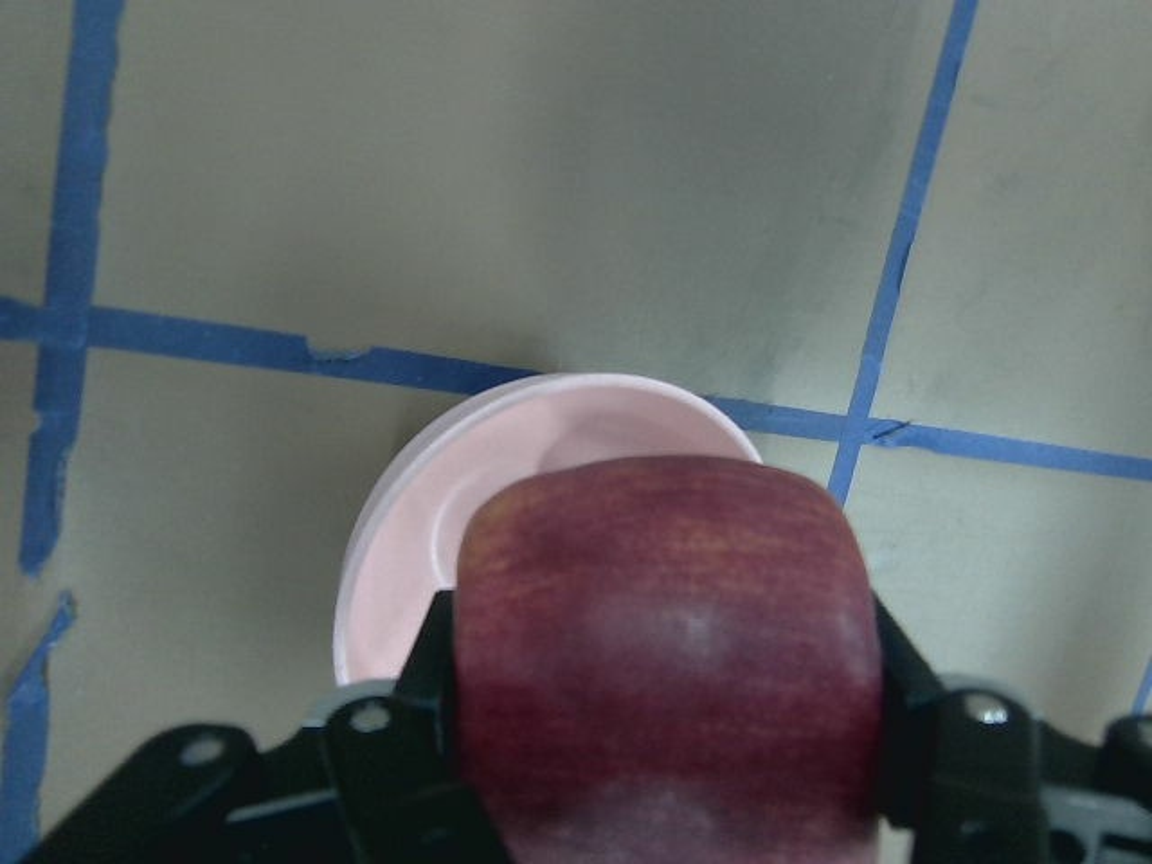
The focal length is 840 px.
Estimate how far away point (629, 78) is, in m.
0.234
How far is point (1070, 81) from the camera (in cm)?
30.0
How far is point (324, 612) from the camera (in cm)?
23.7
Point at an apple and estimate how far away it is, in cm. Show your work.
Pixel: (670, 652)
Edge pixels: (456, 659), (879, 659)
Size in the image = 879 − 456 = 423 px
Physical size ≈ 6.1 cm
Depth = focal length × physical size / size in the image = 840 × 6.1 / 423 = 12.1 cm
